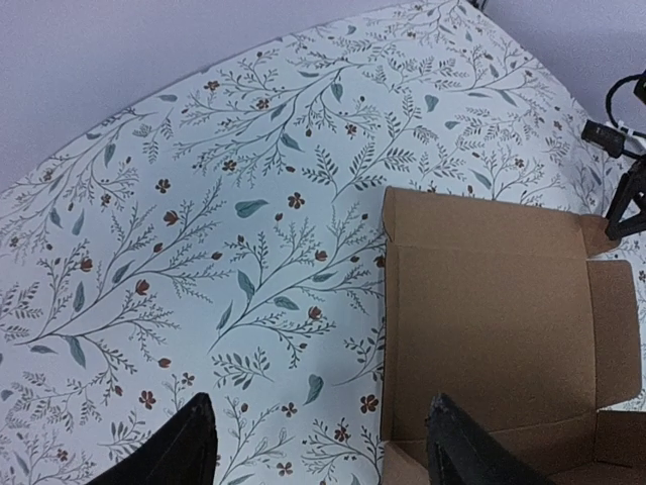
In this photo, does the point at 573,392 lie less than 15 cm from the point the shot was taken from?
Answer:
no
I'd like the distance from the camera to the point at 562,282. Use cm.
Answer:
32.0 cm
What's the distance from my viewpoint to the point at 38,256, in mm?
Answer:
297 mm
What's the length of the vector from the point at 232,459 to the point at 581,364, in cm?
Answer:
37.1 cm
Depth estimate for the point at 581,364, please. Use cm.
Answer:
28.7 cm
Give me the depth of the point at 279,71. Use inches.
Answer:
15.6 in
